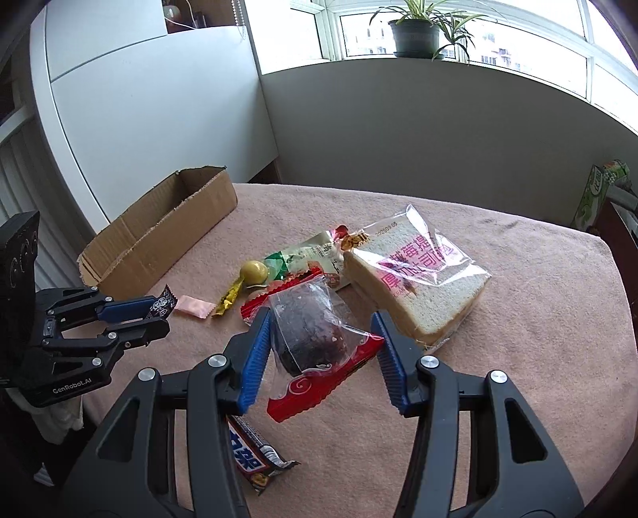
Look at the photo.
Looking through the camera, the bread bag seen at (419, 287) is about 0.17 m away.
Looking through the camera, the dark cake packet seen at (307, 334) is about 0.10 m away.
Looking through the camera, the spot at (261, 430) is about 0.13 m away.
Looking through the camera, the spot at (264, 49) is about 0.60 m away.
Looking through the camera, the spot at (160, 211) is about 0.38 m away.
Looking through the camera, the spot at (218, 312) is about 0.21 m away.
